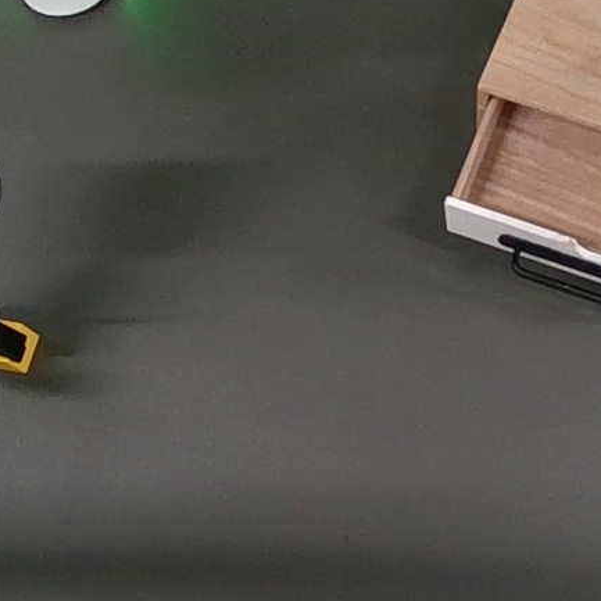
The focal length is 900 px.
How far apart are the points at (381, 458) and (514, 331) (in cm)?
21.8
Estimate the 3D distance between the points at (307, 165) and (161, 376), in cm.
32.2
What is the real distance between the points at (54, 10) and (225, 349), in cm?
55.0
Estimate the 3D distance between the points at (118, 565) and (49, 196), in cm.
47.8
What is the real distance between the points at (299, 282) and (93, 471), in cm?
32.2
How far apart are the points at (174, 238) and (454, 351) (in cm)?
38.4
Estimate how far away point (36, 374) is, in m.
1.080
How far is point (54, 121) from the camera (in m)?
1.214
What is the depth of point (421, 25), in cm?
122.6
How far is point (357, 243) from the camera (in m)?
1.132
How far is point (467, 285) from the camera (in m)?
1.107
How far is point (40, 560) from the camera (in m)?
1.005
